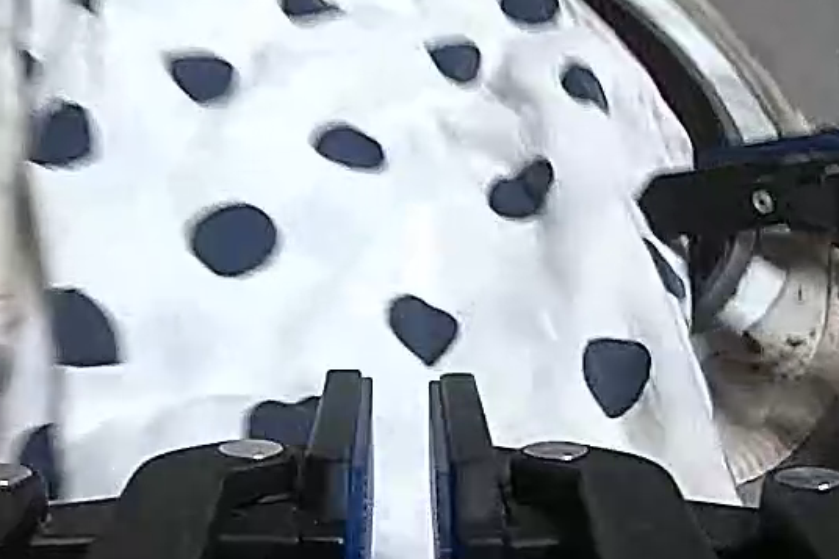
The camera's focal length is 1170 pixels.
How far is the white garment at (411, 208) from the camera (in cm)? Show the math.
Actual span ≈ 15.2 cm
Opposite edges: (28, 195), (638, 217)
Span in the image = √((638 - 28)² + (217 - 195)²) = 610 px
Depth = focal length · actual span / span in the image = 1170 · 15.2 / 610 = 29.2 cm
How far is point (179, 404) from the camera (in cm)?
21.8
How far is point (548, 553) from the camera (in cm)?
10.4
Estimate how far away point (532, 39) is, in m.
0.368
